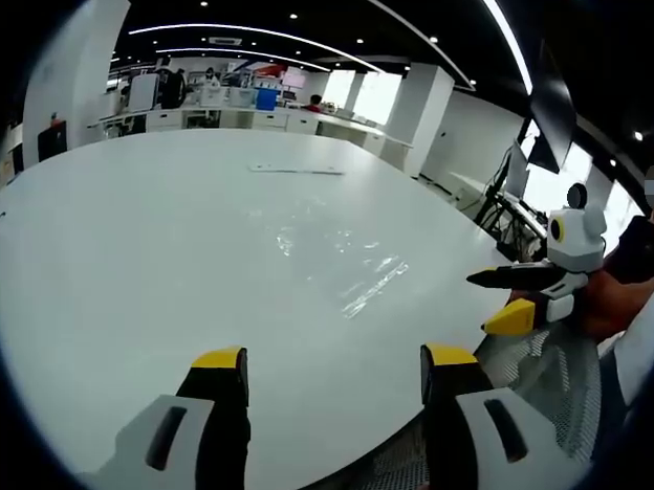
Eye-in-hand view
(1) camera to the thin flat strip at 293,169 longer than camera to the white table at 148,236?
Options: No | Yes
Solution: Yes
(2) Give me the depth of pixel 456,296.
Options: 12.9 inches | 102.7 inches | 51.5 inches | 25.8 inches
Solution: 12.9 inches
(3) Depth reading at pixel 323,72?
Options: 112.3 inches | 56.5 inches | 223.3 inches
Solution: 223.3 inches
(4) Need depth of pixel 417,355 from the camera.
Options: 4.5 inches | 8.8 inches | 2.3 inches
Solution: 8.8 inches
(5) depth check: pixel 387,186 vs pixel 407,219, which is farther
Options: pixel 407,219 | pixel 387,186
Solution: pixel 387,186
